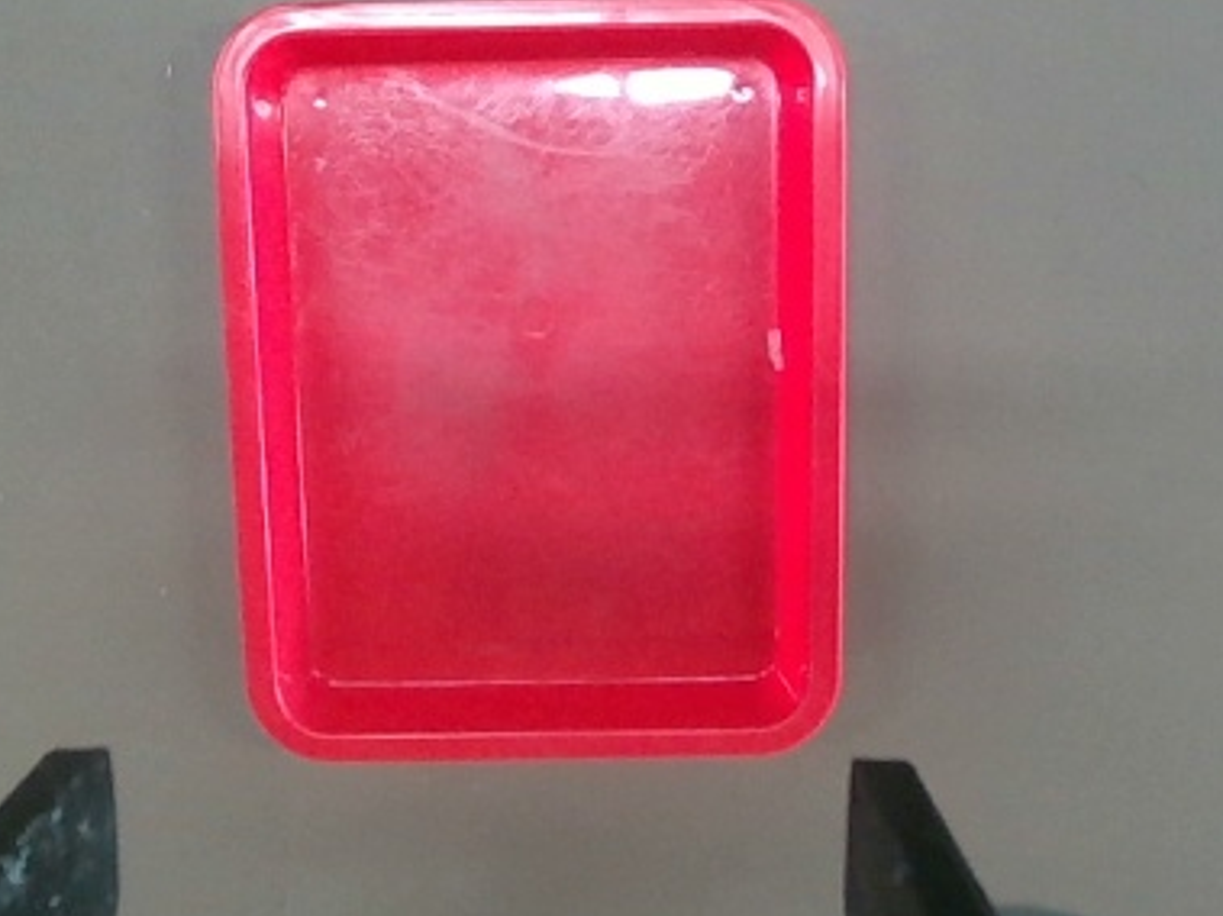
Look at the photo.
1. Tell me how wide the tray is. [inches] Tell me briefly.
Approximately 10.5 inches.
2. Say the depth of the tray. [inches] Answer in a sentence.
The depth is 22.3 inches.
